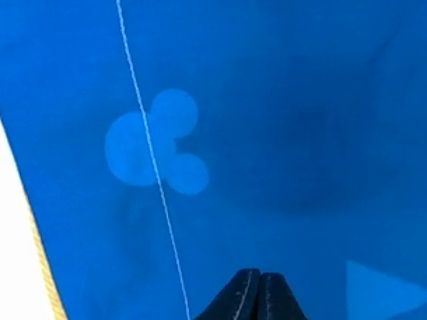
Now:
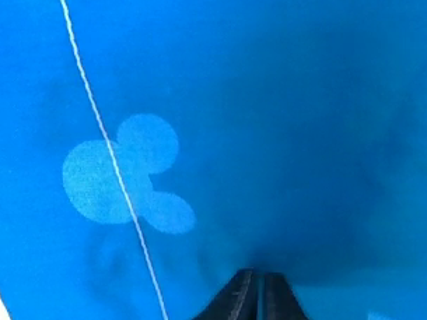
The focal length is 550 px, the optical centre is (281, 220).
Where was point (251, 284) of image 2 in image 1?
on the gripper
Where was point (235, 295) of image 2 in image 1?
on the gripper
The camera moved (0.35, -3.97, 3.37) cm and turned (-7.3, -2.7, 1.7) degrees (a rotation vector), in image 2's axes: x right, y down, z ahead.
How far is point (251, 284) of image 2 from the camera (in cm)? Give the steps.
Same point in image 1: it moves with the camera, so can't triangulate
Depth by eye ≈ 13.1 cm
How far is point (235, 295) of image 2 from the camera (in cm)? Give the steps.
Same point in image 1: it moves with the camera, so can't triangulate
Depth by eye ≈ 12.0 cm
